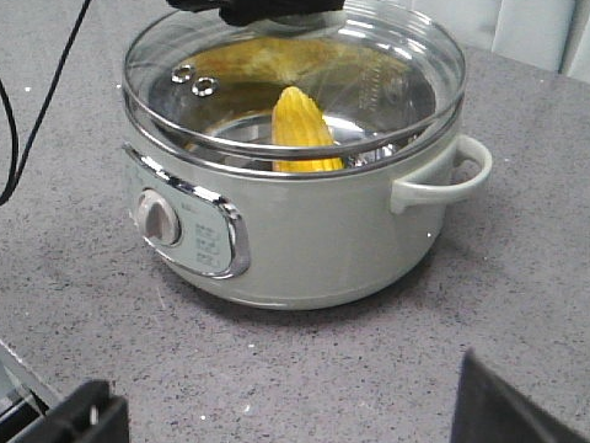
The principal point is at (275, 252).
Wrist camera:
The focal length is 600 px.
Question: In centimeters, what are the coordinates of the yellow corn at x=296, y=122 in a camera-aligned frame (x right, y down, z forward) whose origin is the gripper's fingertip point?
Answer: (1.3, -13.1, 34.4)

